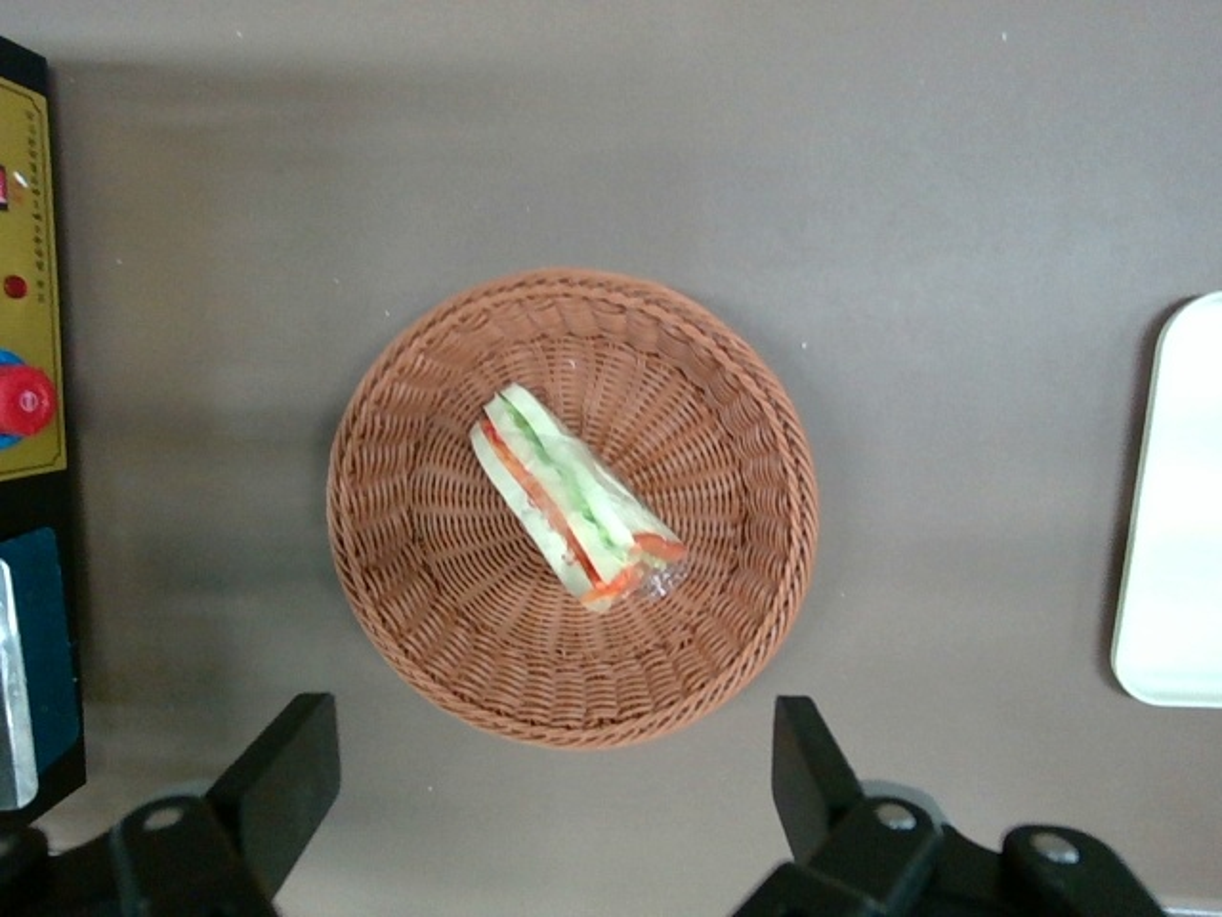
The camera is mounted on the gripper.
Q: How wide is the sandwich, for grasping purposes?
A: 5.4cm
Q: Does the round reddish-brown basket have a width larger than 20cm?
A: yes
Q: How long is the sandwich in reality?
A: 16.0cm
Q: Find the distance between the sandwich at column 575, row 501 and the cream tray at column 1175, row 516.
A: 38.1cm
